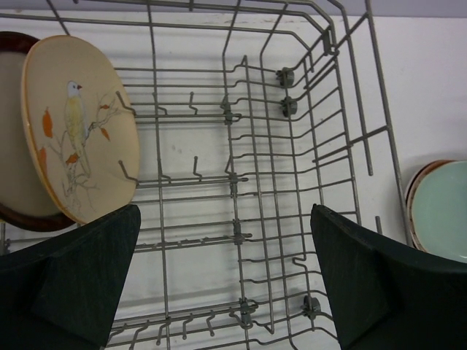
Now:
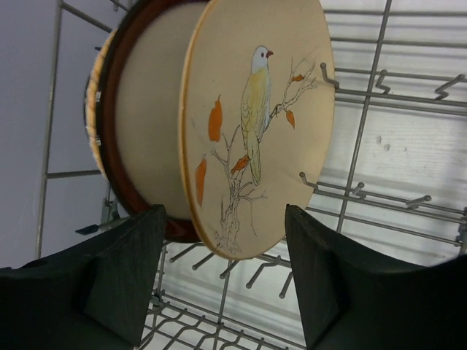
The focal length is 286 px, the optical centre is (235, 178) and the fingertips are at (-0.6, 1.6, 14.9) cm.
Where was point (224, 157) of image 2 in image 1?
[58, 151]
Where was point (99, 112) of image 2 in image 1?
out of view
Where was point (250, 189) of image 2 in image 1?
[84, 180]
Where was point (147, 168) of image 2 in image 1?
out of view
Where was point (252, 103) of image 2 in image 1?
[73, 118]
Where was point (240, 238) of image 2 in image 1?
[83, 211]
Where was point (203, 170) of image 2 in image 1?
[44, 155]
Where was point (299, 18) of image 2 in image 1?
[95, 65]
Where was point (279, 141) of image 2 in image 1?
[99, 149]
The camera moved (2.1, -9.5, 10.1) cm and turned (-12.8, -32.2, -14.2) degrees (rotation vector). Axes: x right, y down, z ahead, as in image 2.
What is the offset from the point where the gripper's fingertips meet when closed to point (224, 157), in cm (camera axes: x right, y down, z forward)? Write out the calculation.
Same point in image 1: (58, 151)
Lens distortion: small
With the camera's turn undone = (58, 151) rotated by (12.8, 32.2, 14.2) degrees = (250, 72)
Parallax in y = 72 - 157 = -85 px
Pixels from centre = 72 - 178 = -106 px
Depth = (focal length * move down - pixels from centre * move ahead) / parallax = (286 * (-9.5) - (-106) * 10.1) / (-85) = (-2717 - (-1070.6)) / (-85) = -1646.4 / (-85) = 19.4 cm
Right of the camera = (x - centre x) * depth / focal length = (224 - 235) * 19.4 / 286 = -0.7 cm
Down from the camera = (y - centre y) * depth / focal length = (157 - 178) * 19.4 / 286 = -1.4 cm
From the fingertips = (right, down, depth) - fingertips = (-0.7, -1.4, 19.4) - (-0.6, 1.6, 14.9) = (-0.1, -3.0, 4.5) cm
Would closing now pinch that exact spot? no
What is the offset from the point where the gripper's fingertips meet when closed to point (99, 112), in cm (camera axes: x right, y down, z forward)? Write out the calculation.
Same point in image 1: out of view, so can't triangulate
Estimated depth ≈ 16.8 cm
Right of the camera = (x - centre x) * depth / focal length = (99 - 235) * 16.8 / 286 = -8.0 cm
Down from the camera = (y - centre y) * depth / focal length = (112 - 178) * 16.8 / 286 = -3.9 cm
From the fingertips = (right, down, depth) - fingertips = (-8.0, -3.9, 16.8) - (-0.6, 1.6, 14.9) = (-7.4, -5.5, 1.9) cm
Would closing now pinch that exact spot? no
